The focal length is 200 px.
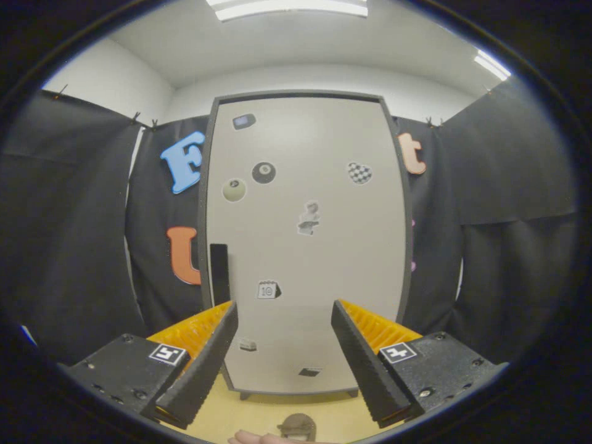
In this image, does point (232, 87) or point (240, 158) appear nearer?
point (240, 158)

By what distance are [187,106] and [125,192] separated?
1229 millimetres

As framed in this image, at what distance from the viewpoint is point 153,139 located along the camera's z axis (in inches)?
35.69

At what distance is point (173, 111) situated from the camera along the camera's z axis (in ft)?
4.469

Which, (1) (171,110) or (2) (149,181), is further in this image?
(1) (171,110)

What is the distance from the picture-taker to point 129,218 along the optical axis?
826 millimetres

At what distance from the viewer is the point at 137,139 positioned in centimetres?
82.4

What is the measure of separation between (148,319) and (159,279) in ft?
1.170

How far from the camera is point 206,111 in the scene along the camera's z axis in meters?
1.337

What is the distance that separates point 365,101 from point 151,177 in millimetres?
1114

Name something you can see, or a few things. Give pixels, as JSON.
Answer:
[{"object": "floor", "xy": [274, 410]}, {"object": "dark upright handle", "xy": [218, 272]}, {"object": "tall pale shoe cabinet", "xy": [304, 246]}]

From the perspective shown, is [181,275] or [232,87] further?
[232,87]

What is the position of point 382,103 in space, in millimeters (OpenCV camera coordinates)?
(217, -328, 361)

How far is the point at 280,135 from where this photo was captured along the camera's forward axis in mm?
347

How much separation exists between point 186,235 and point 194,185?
29.1 cm

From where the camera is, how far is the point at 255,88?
1.337 metres

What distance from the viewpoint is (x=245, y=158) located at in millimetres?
342

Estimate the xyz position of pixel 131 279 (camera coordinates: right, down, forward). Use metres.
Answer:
(-0.909, 0.371, 0.769)
